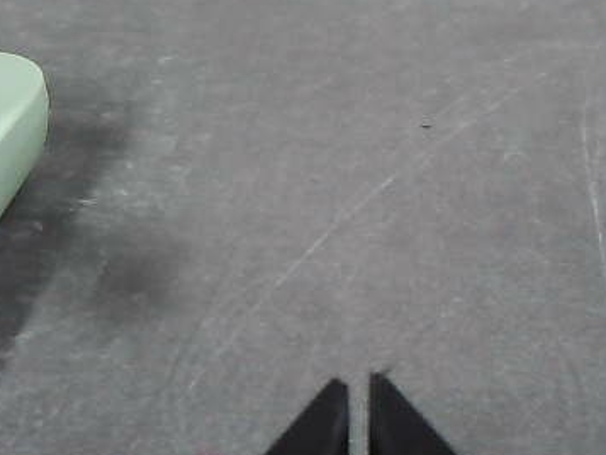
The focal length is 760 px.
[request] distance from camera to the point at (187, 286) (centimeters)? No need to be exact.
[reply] 33 centimeters or so.
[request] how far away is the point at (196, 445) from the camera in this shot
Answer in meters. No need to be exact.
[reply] The camera is 0.26 meters from the point at (196, 445).
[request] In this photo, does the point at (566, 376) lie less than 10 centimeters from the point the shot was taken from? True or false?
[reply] false
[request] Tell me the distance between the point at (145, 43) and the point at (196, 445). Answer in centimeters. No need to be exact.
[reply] It's about 36 centimeters.
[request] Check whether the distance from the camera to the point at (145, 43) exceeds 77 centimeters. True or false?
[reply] false
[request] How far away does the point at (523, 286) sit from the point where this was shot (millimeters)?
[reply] Its depth is about 327 millimeters.
